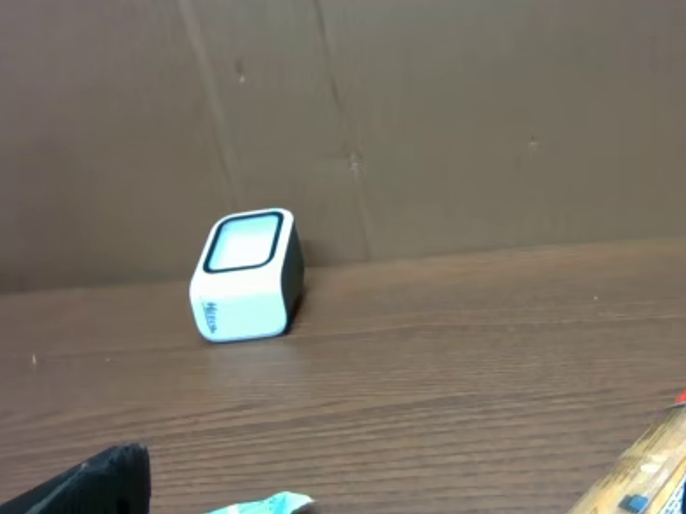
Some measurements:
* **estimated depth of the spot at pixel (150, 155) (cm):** 69.6
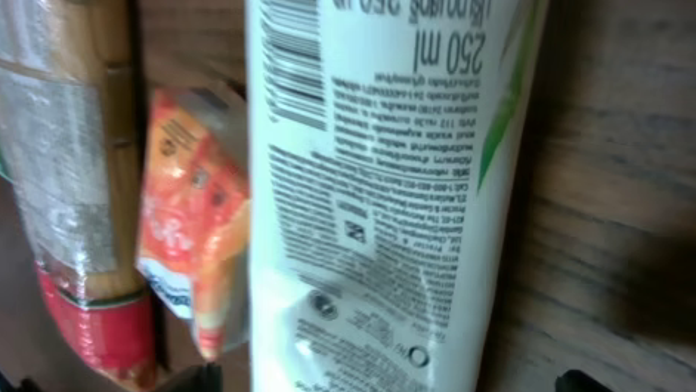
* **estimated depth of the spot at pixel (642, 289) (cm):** 9.3
